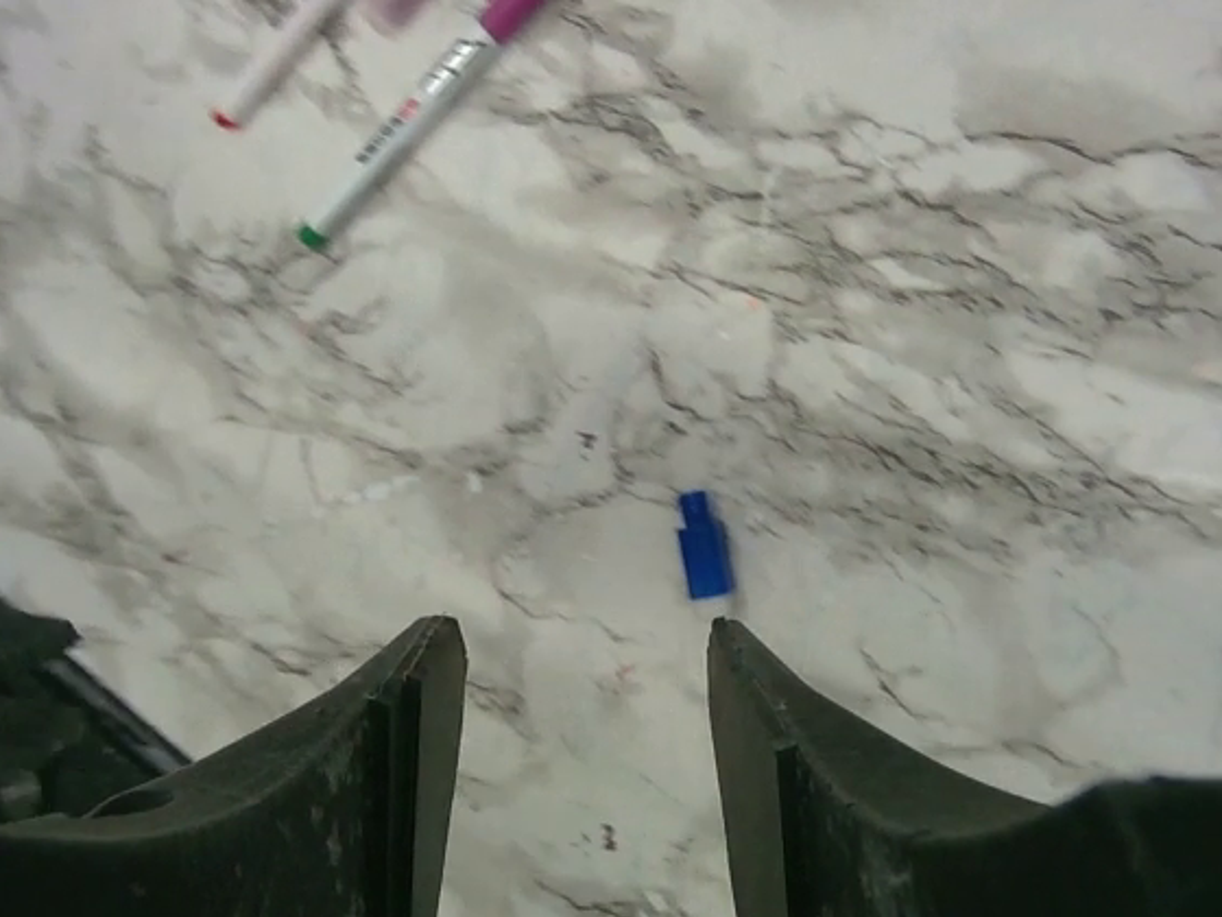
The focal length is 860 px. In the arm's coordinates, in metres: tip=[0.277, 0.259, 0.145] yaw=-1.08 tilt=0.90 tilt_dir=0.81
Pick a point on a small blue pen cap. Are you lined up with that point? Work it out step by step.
Small blue pen cap: at (703, 540)
Where the gripper would land, going straight down: (752, 578)
Gap right in the picture ~ -0.013 m
Gap up in the picture ~ 0.012 m
Picture right, in the arm's axes = (cos(yaw), sin(yaw)) = (cos(-1.08), sin(-1.08)) = (0.471, -0.882)
Picture up, in the arm's axes = (-sin(yaw), cos(yaw)) = (0.882, 0.471)
Move = gap right * picture right + gap up * picture up = -0.013 * (0.471, -0.882) + 0.012 * (0.882, 0.471) = (0.004, 0.017) m
New position = tip + move = (0.277, 0.259) + (0.004, 0.017) = (0.281, 0.276) m
Distance to move = sqrt(0.004**2 + 0.017**2) = 0.017 m
Lined up (within 0.02 m)? 0.017 < 0.02, so yes
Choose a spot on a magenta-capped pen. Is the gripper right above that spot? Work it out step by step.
Magenta-capped pen: at (474, 53)
Where the gripper would land, going straight down: (752, 578)
Gap right in the picture ~ -0.087 m
Gap up in the picture ~ 0.174 m
Picture right, in the arm's axes = (cos(yaw), sin(yaw)) = (cos(-1.08), sin(-1.08)) = (0.471, -0.882)
Picture up, in the arm's axes = (-sin(yaw), cos(yaw)) = (0.882, 0.471)
Move = gap right * picture right + gap up * picture up = -0.087 * (0.471, -0.882) + 0.174 * (0.882, 0.471) = (0.112, 0.159) m
New position = tip + move = (0.277, 0.259) + (0.112, 0.159) = (0.389, 0.418) m
Distance to move = sqrt(0.112**2 + 0.159**2) = 0.194 m
Lined up (within 0.02 m)? 0.194 >= 0.02, so no
